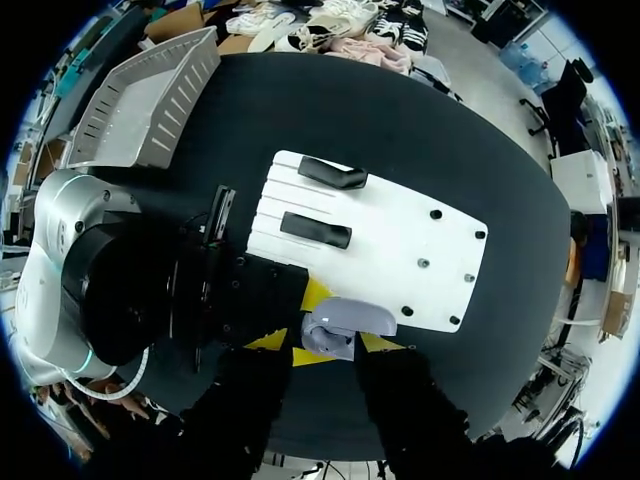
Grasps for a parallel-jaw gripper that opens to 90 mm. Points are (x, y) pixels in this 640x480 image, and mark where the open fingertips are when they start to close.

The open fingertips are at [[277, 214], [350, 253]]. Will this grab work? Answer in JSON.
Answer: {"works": true}

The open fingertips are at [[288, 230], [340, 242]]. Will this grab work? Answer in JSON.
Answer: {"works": false, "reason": "too_narrow"}

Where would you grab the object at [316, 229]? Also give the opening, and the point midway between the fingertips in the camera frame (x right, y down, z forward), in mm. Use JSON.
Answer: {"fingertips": [[310, 250], [320, 211]], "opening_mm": 42, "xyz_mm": [-9, -21, 220]}

